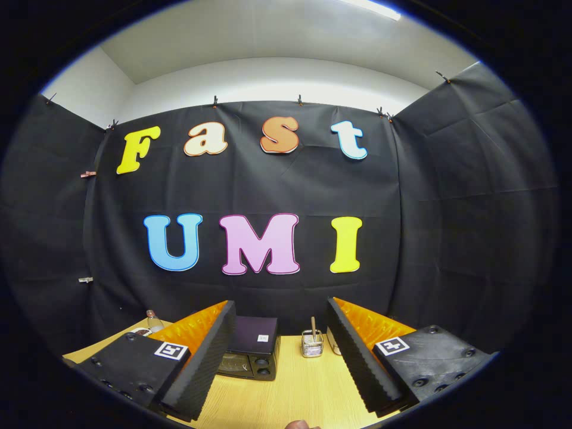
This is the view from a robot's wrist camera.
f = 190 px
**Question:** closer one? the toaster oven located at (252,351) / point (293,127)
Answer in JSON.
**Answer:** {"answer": "toaster oven located at (252,351)"}

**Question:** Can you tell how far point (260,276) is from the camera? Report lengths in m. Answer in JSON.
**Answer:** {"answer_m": 0.866}

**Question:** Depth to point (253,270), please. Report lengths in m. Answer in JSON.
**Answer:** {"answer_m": 0.866}

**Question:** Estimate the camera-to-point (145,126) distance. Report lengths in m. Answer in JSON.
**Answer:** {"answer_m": 0.875}

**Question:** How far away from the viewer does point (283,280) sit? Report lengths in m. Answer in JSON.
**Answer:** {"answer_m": 0.871}

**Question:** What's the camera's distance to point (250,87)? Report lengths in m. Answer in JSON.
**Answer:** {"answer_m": 0.973}

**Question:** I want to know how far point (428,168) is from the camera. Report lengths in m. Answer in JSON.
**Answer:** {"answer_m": 0.751}

